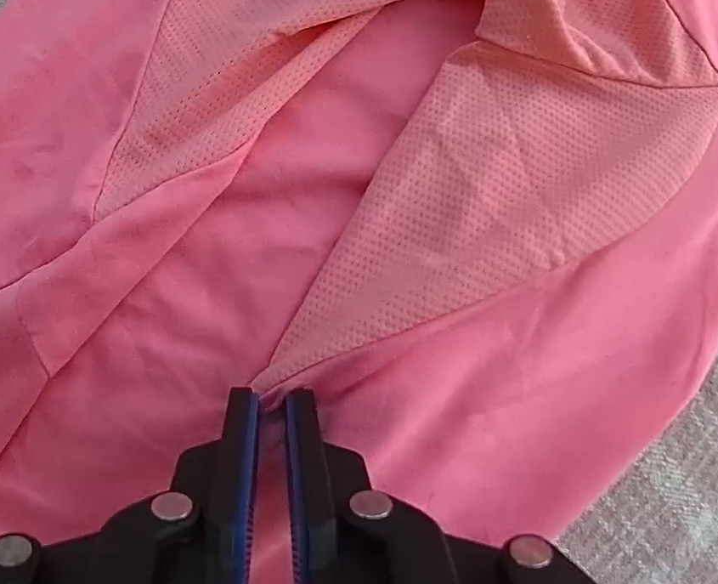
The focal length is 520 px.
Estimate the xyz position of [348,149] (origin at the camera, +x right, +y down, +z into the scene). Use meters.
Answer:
(-0.002, -0.036, 0.128)

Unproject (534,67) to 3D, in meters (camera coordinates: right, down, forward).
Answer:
(0.046, -0.055, 0.117)

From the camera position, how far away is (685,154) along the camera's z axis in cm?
11.4

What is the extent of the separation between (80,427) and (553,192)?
14.1cm

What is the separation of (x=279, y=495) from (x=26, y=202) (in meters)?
0.110

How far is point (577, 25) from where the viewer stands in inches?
4.60

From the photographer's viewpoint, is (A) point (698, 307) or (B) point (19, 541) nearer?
(B) point (19, 541)

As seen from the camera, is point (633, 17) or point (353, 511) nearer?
point (353, 511)

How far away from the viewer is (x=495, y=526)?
0.125 m

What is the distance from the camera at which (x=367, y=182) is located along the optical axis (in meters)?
0.127

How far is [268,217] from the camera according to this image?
12.9 centimetres

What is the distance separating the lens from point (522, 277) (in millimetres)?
113

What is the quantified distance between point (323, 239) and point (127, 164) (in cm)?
5.6

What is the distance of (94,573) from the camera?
5.9cm

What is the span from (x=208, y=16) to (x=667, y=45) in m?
0.129

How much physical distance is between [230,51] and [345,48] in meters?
0.031

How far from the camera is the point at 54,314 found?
4.82 inches

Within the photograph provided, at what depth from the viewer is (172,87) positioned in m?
0.127

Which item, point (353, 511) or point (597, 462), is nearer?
point (353, 511)

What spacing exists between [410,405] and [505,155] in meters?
0.062

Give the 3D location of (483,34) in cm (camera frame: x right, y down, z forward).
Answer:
(3.3, -6.3, 11.6)
